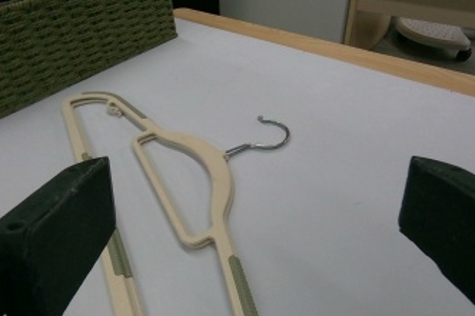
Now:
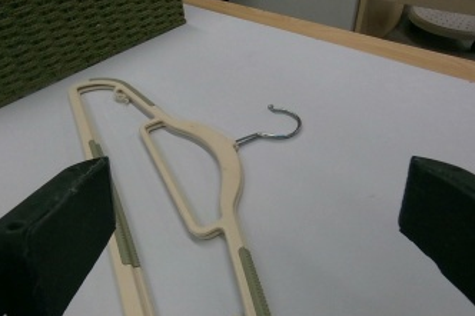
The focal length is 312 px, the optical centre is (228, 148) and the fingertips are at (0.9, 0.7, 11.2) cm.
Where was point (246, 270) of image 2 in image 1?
[236, 278]
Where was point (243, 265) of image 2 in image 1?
[233, 273]
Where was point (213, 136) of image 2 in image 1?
[204, 147]
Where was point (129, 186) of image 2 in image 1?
[122, 198]
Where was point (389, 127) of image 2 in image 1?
[376, 136]
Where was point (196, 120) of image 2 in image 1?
[187, 132]
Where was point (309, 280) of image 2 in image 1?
[299, 286]
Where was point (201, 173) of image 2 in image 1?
[191, 184]
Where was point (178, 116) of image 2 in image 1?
[169, 128]
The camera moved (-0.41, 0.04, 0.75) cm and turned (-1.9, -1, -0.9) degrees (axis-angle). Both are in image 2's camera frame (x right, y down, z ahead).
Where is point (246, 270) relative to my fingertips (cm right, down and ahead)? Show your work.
In image 1: (236, 278)
Lens distortion: small
Corrected for the turn = (236, 278) rotated by (1.9, 1, 0.9) degrees = (239, 266)
Parallax in x = 239 − 246 = -7 px, too small to triangulate
Estimated depth ≈ 20.5 cm
Right of the camera = (x − centre x) × depth ÷ focal length = (246 − 228) × 20.5 ÷ 312 = 1.2 cm
Down from the camera = (y − centre y) × depth ÷ focal length = (270 − 148) × 20.5 ÷ 312 = 8.0 cm
From the fingertips = (right, down, depth) − fingertips = (1.2, 8.0, 20.5) − (0.9, 0.7, 11.2) = (0.3, 7.3, 9.3) cm
Is that point where the fingertips would close? no
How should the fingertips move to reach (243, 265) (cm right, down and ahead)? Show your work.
In image 1: (233, 273)
Lens distortion: small
Corrected for the turn = (233, 273) rotated by (1.9, 1, 0.9) degrees = (236, 261)
Parallax in x = 236 − 243 = -7 px, too small to triangulate
Estimated depth ≈ 20.8 cm
Right of the camera = (x − centre x) × depth ÷ focal length = (243 − 228) × 20.8 ÷ 312 = 1.0 cm
Down from the camera = (y − centre y) × depth ÷ focal length = (265 − 148) × 20.8 ÷ 312 = 7.8 cm
From the fingertips = (right, down, depth) − fingertips = (1.0, 7.8, 20.8) − (0.9, 0.7, 11.2) = (0.1, 7.1, 9.6) cm
Is that point where the fingertips would close? no
